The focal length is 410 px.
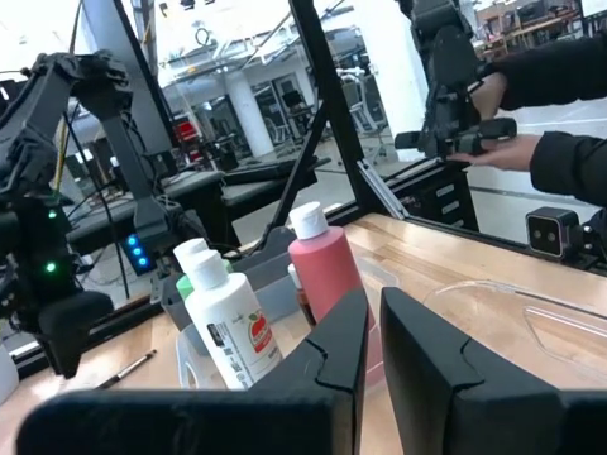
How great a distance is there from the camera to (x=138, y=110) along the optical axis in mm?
977

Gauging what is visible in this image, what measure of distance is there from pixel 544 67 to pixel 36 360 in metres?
0.846

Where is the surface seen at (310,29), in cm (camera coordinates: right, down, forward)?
(1.4, -36.3, 75.2)

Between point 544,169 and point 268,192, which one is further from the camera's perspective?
point 268,192

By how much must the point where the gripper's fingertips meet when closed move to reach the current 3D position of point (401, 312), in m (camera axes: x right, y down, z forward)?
(0.002, -0.002, -0.022)

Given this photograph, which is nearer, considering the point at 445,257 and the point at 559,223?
the point at 559,223

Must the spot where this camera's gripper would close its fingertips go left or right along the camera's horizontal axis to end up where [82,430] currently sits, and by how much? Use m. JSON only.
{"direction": "left", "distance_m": 0.038}

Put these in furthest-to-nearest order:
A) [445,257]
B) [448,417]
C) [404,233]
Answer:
1. [404,233]
2. [445,257]
3. [448,417]

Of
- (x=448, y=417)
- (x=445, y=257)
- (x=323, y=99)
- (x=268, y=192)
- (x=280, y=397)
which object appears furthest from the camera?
(x=268, y=192)

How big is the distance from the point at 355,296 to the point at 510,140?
0.452 m

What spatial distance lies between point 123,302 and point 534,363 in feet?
2.254

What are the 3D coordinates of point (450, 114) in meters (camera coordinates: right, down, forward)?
(0.174, -0.134, 0.471)

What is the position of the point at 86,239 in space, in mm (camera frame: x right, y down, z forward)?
(-524, 29, 1033)

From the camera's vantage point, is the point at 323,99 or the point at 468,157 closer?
the point at 468,157

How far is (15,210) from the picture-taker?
1.450 feet

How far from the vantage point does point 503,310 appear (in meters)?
0.392

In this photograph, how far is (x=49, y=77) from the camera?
0.540 metres

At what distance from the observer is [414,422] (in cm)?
7.5

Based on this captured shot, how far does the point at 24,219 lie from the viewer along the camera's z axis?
446 millimetres

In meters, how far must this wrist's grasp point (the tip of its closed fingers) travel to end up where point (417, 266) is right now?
0.459

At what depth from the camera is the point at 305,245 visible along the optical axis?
33.0cm

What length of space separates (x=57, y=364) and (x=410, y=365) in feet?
1.512

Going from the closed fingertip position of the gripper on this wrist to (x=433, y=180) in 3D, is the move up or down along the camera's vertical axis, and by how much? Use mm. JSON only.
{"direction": "up", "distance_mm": 124}

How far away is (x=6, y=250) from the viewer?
426 mm

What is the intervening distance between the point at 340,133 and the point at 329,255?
1.745ft

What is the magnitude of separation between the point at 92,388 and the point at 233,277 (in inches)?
14.87

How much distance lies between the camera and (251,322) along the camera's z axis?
0.305 meters
